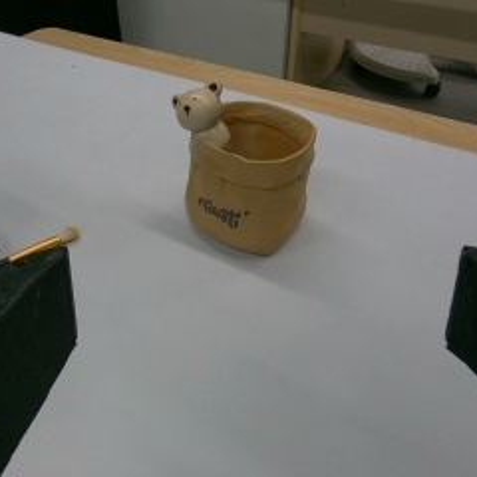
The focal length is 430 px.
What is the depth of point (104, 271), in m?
0.286
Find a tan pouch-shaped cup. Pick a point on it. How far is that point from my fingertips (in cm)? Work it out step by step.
Where the fingertips would meet: at (255, 263), depth ≈ 11.2 cm
Tan pouch-shaped cup: at (253, 179), depth ≈ 24.8 cm
Forward = object depth - fingertip depth = 24.8 - 11.2 = 13.6 cm
Right of the fingertips ≈ 0.9 cm
Down from the fingertips ≈ -4.0 cm
Straight-line distance = √(forward² + right² + down²) = √(13.6² + 0.9² + (-4.0)²) = 14.2 cm
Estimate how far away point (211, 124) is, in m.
0.249
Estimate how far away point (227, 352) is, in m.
0.241
